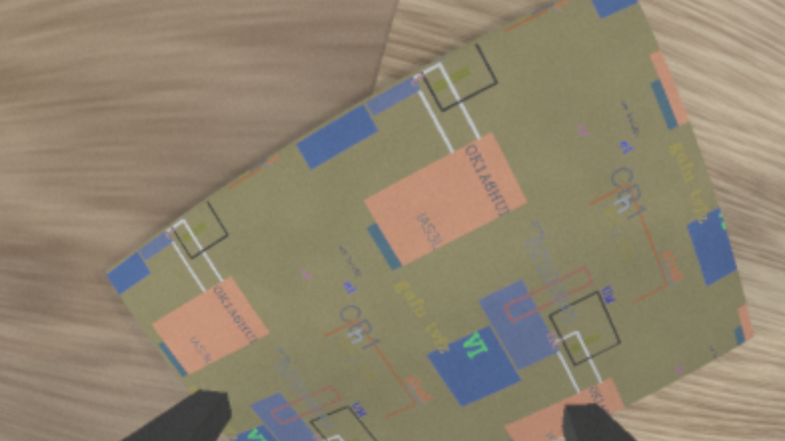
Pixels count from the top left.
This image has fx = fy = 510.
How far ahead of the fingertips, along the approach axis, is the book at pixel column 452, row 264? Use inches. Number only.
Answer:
2.0
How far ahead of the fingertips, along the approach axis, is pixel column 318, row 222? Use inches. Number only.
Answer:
1.9
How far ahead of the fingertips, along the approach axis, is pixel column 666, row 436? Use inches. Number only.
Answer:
3.3
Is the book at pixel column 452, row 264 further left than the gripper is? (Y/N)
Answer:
N
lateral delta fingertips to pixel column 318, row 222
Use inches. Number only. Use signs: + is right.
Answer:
-1.0
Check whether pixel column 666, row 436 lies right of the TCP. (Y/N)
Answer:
Y
